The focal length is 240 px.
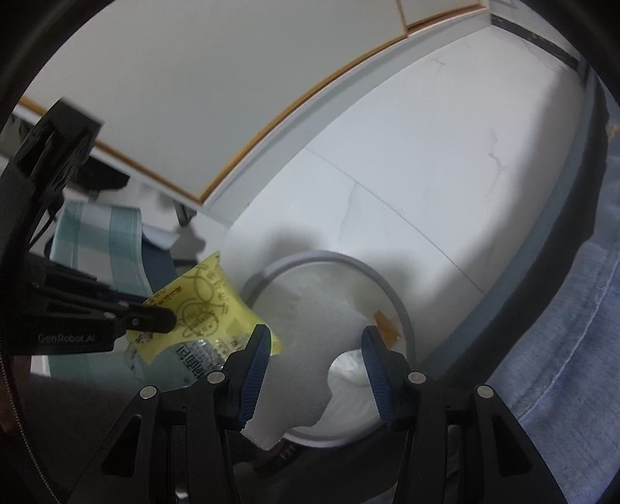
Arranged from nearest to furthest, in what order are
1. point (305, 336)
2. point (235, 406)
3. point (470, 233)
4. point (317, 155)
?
1. point (235, 406)
2. point (305, 336)
3. point (470, 233)
4. point (317, 155)

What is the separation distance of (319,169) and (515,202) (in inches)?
19.19

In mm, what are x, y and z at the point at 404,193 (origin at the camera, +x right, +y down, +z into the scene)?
(194, -164, 480)

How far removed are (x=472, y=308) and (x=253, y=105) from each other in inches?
23.83

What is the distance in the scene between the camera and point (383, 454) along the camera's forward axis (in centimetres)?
16.3

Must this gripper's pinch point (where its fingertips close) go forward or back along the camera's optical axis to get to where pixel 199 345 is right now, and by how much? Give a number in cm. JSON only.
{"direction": "forward", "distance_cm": 4.9}

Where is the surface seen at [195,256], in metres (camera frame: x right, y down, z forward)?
(-0.376, -0.039, 0.679)

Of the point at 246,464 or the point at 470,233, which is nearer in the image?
the point at 246,464

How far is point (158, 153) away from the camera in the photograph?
0.35m

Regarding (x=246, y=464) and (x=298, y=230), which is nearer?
(x=246, y=464)

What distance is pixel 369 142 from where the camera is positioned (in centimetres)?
53.9

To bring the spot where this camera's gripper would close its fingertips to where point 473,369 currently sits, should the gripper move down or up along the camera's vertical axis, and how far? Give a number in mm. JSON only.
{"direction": "down", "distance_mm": 52}

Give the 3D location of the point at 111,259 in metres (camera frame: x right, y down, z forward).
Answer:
(-0.411, -0.019, 0.348)

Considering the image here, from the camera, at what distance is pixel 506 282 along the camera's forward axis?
291 millimetres

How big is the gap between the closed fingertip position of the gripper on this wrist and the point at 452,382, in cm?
14.8

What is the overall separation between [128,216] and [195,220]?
315mm

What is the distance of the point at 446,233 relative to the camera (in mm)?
429

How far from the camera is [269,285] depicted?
27.3cm

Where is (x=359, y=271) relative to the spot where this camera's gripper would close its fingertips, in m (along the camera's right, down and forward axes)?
(0.045, -0.033, 0.119)

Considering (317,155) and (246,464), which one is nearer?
(246,464)

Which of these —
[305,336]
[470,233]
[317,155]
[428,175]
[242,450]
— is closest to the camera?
[305,336]

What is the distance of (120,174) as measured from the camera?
44.0 cm

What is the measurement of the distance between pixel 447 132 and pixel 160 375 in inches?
30.24

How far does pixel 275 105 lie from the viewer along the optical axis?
1.460 ft

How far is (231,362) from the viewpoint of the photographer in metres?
0.09

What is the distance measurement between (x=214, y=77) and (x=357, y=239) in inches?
17.60

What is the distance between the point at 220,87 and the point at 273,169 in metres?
0.28
